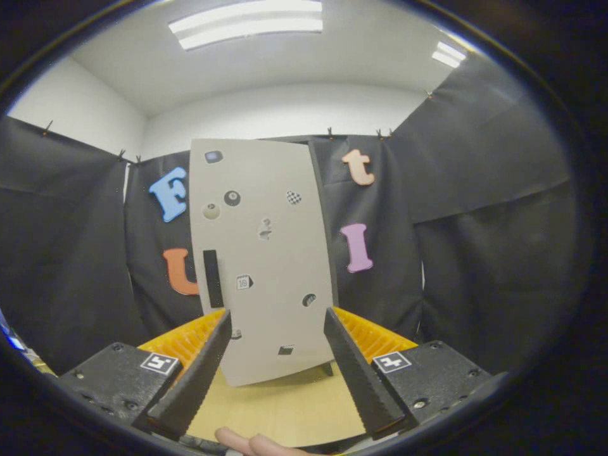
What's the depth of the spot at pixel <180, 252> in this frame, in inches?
38.7 in
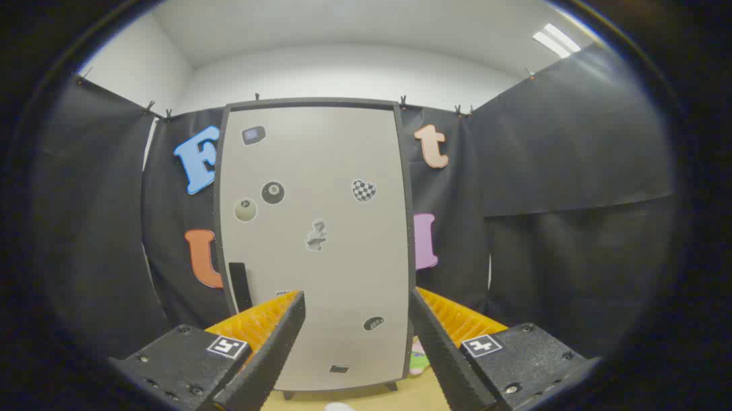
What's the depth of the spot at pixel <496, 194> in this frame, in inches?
33.9 in
